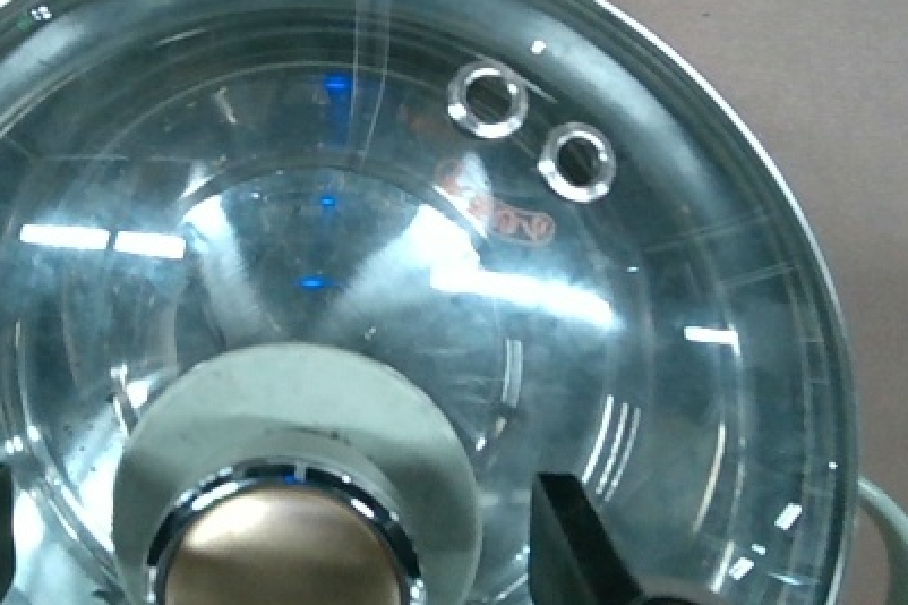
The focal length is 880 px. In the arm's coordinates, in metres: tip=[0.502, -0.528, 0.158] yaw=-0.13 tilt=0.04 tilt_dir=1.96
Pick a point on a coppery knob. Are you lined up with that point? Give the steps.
Coppery knob: at (277, 599)
Spot straight below the gripper: (273, 518)
Error right in the image ≈ 0.004 m
Error up in the image ≈ 0.002 m
Image right, in the arm's axes = (cos(yaw), sin(yaw)) = (cos(-0.13), sin(-0.13)) = (0.992, -0.130)
Image up, in the arm's axes = (-sin(yaw), cos(yaw)) = (0.130, 0.992)
Move = error right · image right + error up · image up = 0.004 · (0.992, -0.130) + 0.002 · (0.130, 0.992) = (0.004, 0.001) m
New position = tip + move = (0.502, -0.528) + (0.004, 0.001) = (0.506, -0.527) m
Length of the move = √(0.004² + 0.001²) = 0.004 m
Lined up (within 0.02 m)? 0.004 < 0.02, so yes
